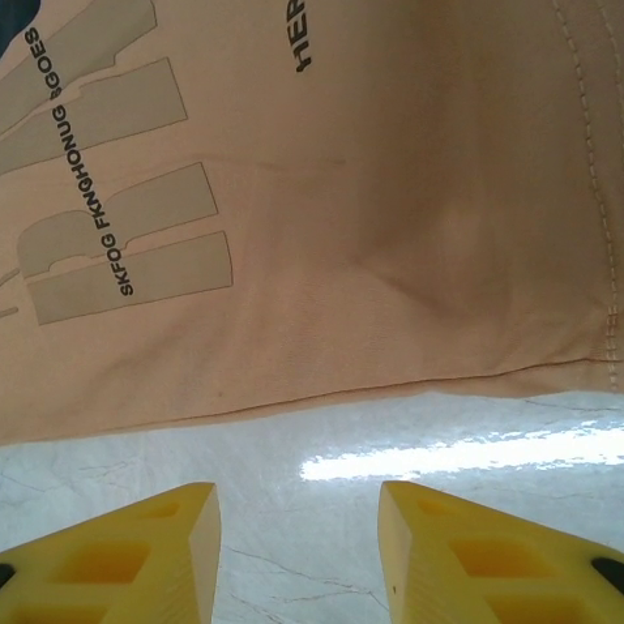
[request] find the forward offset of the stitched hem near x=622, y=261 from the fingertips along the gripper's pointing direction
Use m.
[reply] 0.038 m from the fingertips.
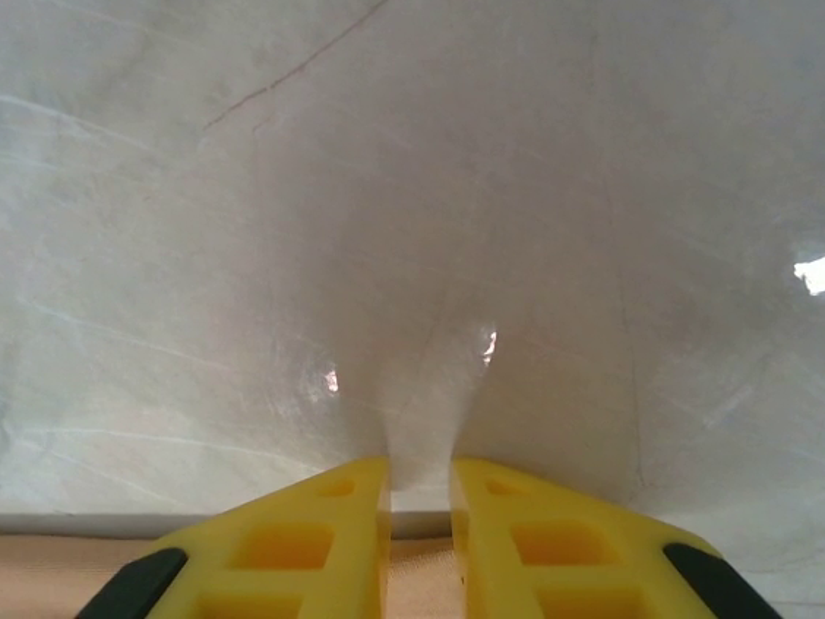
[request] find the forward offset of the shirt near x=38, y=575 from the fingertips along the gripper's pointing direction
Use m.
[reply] 0.012 m from the fingertips.
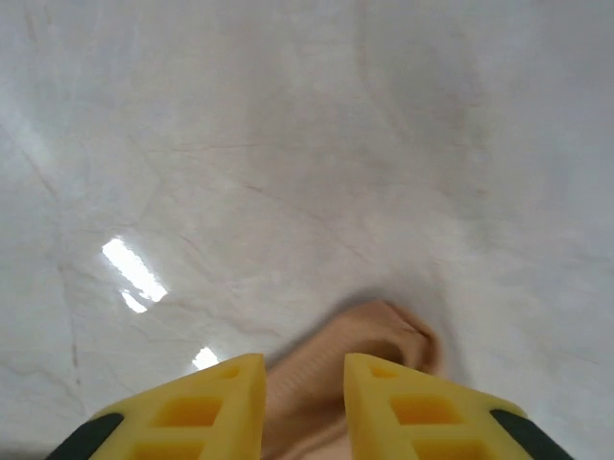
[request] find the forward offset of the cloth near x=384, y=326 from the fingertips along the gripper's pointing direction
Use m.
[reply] 0.037 m from the fingertips.
